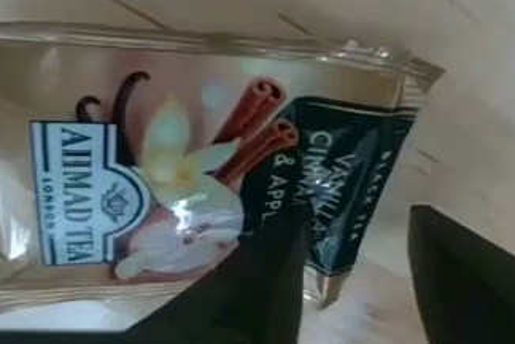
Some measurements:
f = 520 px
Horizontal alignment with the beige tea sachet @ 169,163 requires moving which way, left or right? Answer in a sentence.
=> To line up with the beige tea sachet @ 169,163, the gripper must shift left.
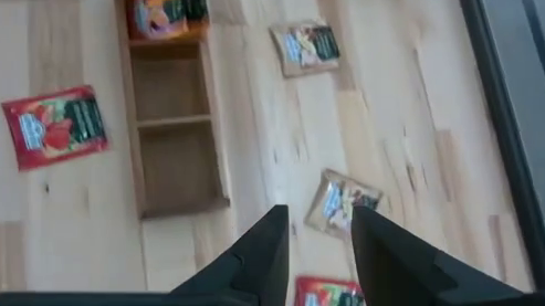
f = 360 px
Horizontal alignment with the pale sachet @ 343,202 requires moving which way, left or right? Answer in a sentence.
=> To line up with the pale sachet @ 343,202, the gripper must shift right.
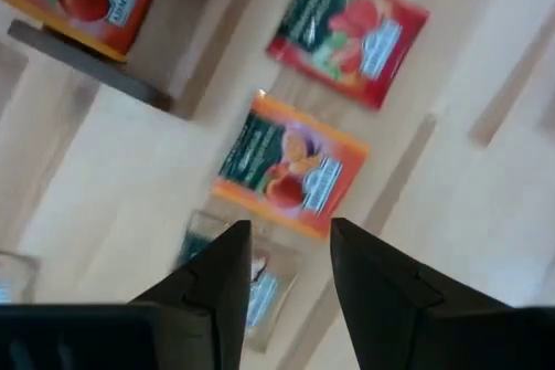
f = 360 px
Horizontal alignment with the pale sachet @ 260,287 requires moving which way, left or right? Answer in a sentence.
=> To line up with the pale sachet @ 260,287, the gripper must shift left.
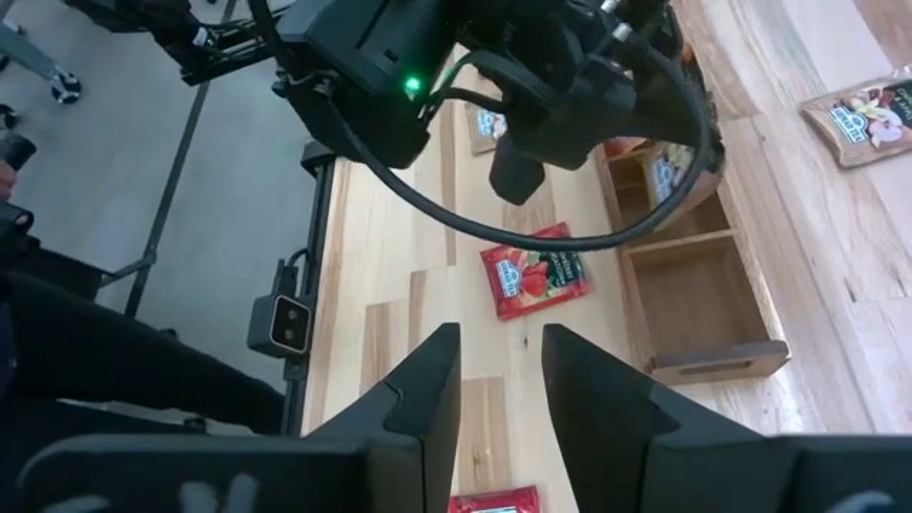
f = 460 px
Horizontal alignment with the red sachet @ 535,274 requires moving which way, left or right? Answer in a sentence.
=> To line up with the red sachet @ 535,274, the gripper must shift right.
